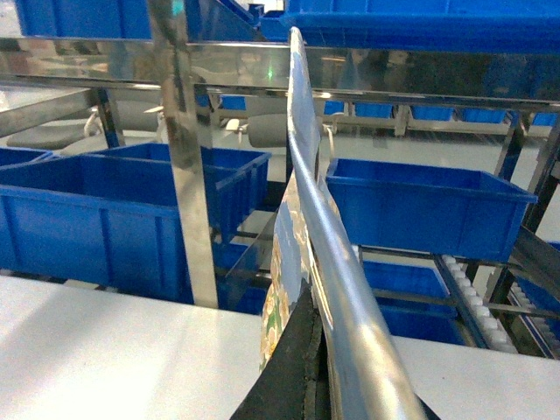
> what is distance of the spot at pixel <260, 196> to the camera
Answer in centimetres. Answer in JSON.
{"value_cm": 109.4}
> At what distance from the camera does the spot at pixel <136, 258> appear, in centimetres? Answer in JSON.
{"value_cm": 58.7}
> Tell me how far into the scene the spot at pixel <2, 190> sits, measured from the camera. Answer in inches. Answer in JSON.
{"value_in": 22.8}
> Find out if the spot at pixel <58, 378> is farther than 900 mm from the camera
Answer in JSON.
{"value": false}
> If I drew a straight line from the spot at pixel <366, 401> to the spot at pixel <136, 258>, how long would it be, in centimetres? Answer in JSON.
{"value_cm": 59.0}
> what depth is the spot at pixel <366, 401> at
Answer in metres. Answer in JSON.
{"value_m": 0.062}
